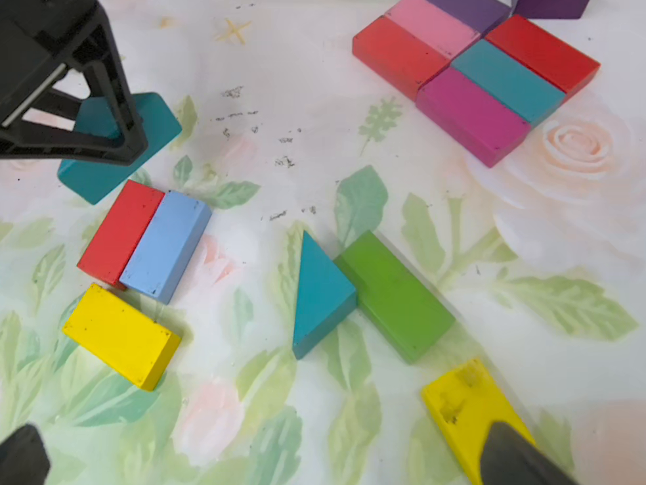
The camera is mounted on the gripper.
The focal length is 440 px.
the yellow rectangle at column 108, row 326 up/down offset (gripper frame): down 8cm
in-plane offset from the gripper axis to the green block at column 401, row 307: right 7cm / down 6cm
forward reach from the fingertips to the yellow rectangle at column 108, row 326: 12cm
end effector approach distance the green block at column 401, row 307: 11cm
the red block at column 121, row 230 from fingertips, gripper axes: left 9cm / down 5cm / forward 16cm
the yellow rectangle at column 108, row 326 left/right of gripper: left
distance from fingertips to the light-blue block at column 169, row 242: 17cm
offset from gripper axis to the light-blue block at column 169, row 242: left 5cm / down 5cm
